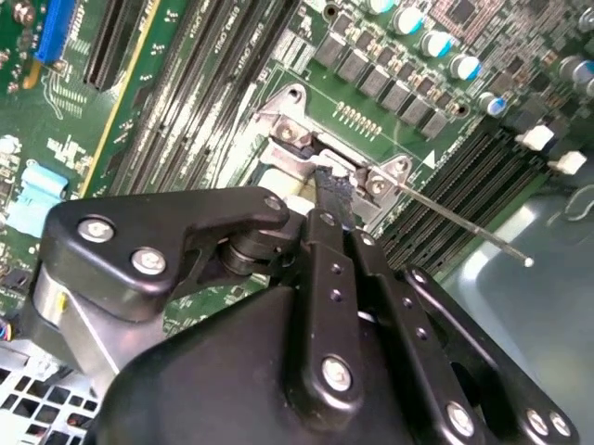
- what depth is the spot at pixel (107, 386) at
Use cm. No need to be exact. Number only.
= 6
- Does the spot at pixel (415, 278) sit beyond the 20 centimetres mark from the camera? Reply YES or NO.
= NO
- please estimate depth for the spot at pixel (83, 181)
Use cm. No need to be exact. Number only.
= 17
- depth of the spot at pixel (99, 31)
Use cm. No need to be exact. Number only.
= 13
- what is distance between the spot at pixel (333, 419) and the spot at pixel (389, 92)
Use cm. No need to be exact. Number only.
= 12
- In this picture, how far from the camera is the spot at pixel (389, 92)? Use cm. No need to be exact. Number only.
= 14
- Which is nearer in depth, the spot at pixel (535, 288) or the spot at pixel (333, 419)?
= spot at pixel (333, 419)
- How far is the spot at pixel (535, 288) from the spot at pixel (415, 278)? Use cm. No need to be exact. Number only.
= 8
